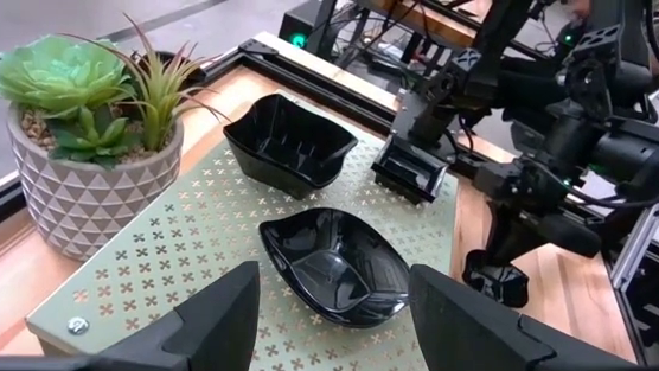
Q: If grasping right here misses the small green potted plant seen at (97, 154), was the gripper too far to the left or right in the camera view?
A: right
Q: From the wrist camera's view, which side of the small green potted plant seen at (97, 154) faces toward the gripper: right or left?
A: right
